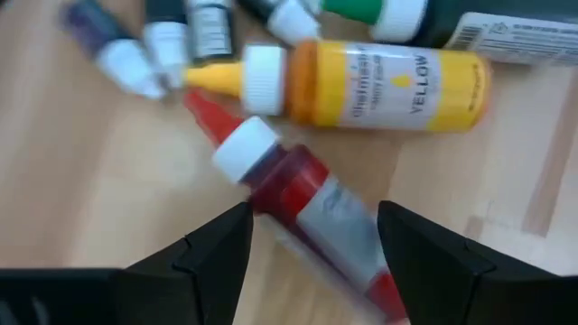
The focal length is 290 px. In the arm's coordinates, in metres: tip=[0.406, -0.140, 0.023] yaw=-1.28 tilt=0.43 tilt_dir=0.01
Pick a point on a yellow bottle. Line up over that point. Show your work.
Yellow bottle: at (349, 85)
Going straight down, the gripper lands at: (317, 216)
Error right in the image ≈ 0.010 m
Error up in the image ≈ 0.047 m
Image right, in the arm's axes = (cos(yaw), sin(yaw)) = (cos(-1.28), sin(-1.28)) = (0.287, -0.958)
Image up, in the arm's axes = (-sin(yaw), cos(yaw)) = (0.958, 0.287)
Move = error right × image right + error up × image up = 0.010 × (0.287, -0.958) + 0.047 × (0.958, 0.287) = (0.048, 0.004) m
Target = tip + move = (0.406, -0.140) + (0.048, 0.004) = (0.454, -0.136) m
Distance to move = √(0.048² + 0.004²) = 0.048 m
Lined up to begin with (within 0.02 m)? 0.048 ≥ 0.02, so no
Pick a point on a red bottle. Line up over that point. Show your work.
Red bottle: at (298, 193)
Going straight down, the gripper lands at: (317, 216)
Error right in the image ≈ -0.008 m
Error up in the image ≈ 0.009 m
Image right, in the arm's axes = (cos(yaw), sin(yaw)) = (cos(-1.28), sin(-1.28)) = (0.287, -0.958)
Image up, in the arm's axes = (-sin(yaw), cos(yaw)) = (0.958, 0.287)
Move = error right × image right + error up × image up = -0.008 × (0.287, -0.958) + 0.009 × (0.958, 0.287) = (0.006, 0.010) m
Target = tip + move = (0.406, -0.140) + (0.006, 0.010) = (0.412, -0.130) m
Distance to move = √(0.006² + 0.010²) = 0.012 m
Lined up to begin with (within 0.02 m)? 0.012 < 0.02, so yes
